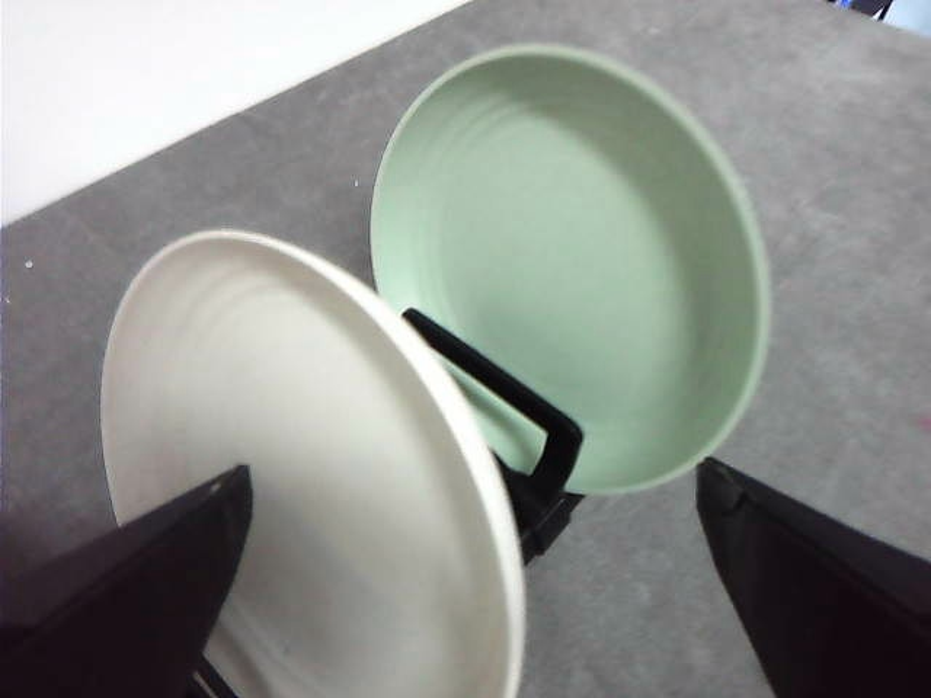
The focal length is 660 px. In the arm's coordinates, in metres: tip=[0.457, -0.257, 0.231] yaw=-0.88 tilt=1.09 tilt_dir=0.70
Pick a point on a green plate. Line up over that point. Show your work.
Green plate: pixel (560, 217)
Where the gripper would land: (483, 649)
Gap right in the picture ≈ 0.036 m
Gap up in the picture ≈ 0.187 m
Picture right, in the arm's axes = (cos(yaw), sin(yaw)) = (cos(-0.88), sin(-0.88)) = (0.637, -0.771)
Picture up, in the arm's axes = (-sin(yaw), cos(yaw)) = (0.771, 0.637)
Move = gap right × picture right + gap up × picture up = 0.036 × (0.637, -0.771) + 0.187 × (0.771, 0.637) = (0.167, 0.091) m
Target = tip + move = (0.457, -0.257) + (0.167, 0.091) = (0.624, -0.166) m
Length of the move = √(0.167² + 0.091²) = 0.190 m
Lined up already (within 0.02 m)? 0.190 ≥ 0.02, so no
